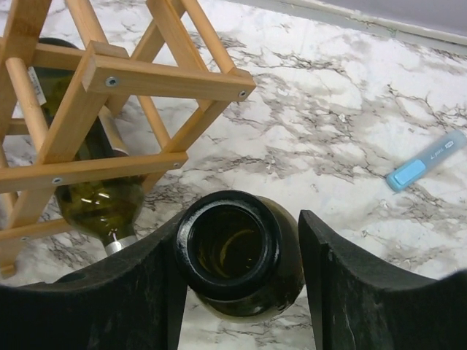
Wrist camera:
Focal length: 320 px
Of the wooden wine rack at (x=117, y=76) and the bottle at (x=99, y=204), the one the claw is nearest to is the wooden wine rack.
